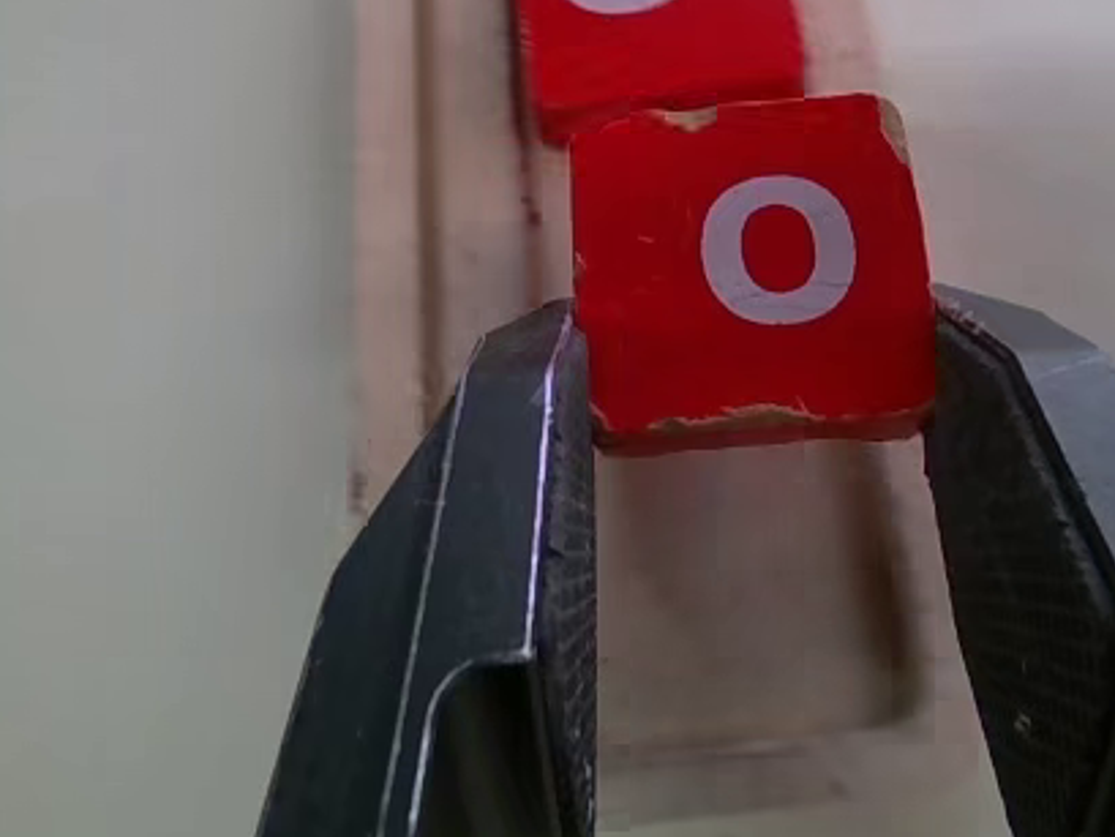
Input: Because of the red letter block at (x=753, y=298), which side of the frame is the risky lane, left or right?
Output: Right
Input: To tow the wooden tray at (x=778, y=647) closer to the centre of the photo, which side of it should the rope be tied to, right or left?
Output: Left
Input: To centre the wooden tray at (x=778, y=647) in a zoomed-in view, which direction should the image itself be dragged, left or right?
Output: Left
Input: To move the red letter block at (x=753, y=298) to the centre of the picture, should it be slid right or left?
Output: Left
